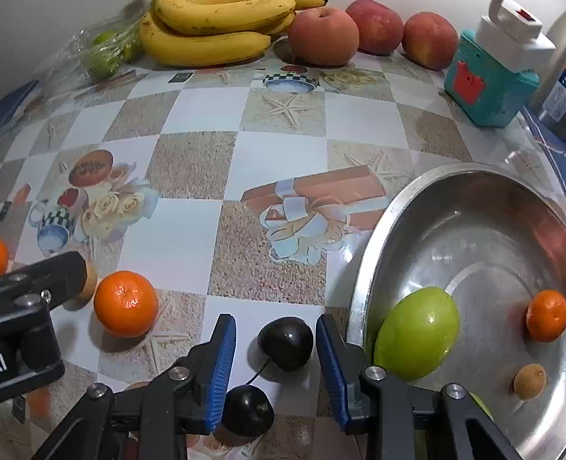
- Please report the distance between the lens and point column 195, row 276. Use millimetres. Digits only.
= 152
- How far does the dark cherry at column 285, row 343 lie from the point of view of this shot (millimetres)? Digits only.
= 120
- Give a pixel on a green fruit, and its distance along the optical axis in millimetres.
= column 417, row 339, 105 mm
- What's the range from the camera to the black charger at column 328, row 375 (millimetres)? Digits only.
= no black charger in this image
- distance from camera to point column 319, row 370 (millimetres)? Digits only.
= 130
